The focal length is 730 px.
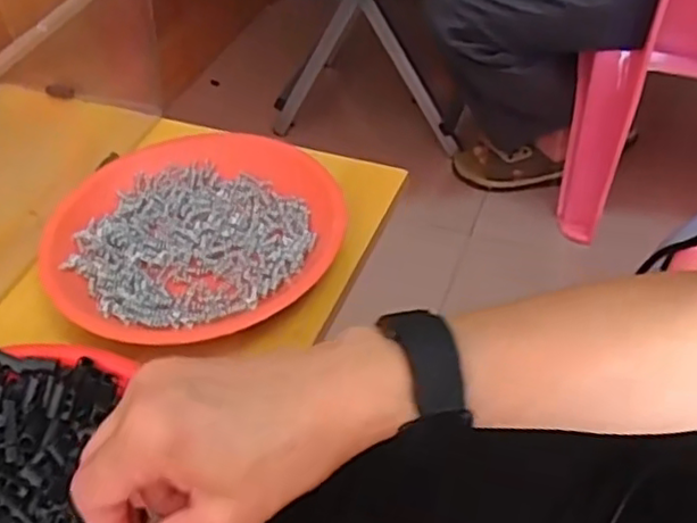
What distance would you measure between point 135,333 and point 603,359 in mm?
258

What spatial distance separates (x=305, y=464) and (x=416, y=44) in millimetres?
1086

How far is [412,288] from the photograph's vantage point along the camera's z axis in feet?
4.08

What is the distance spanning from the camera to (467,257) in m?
1.19

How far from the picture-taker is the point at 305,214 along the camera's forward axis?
50.2cm

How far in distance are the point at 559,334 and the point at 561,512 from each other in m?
0.16

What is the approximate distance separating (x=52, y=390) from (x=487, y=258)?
893 mm

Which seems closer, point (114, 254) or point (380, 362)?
point (380, 362)

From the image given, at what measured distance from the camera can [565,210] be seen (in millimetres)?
1233

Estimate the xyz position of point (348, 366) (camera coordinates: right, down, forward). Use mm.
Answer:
(0, 43, 298)

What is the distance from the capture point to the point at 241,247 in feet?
1.61

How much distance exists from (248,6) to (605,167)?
1012 millimetres

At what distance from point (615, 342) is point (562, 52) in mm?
791

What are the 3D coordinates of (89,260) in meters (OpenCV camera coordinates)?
(-0.169, 0.000, 0.477)

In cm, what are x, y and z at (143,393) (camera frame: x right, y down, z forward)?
(-7.9, 5.1, 28.2)

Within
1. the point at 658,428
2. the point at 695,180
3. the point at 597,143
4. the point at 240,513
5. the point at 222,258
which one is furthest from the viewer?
the point at 695,180

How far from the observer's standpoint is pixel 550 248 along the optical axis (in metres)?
1.21

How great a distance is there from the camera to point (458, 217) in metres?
1.29

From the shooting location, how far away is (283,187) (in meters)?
0.52

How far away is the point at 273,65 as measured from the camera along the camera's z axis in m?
1.73

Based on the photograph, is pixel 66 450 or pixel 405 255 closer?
pixel 66 450

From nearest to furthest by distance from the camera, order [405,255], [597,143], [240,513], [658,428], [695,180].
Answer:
1. [240,513]
2. [658,428]
3. [597,143]
4. [405,255]
5. [695,180]
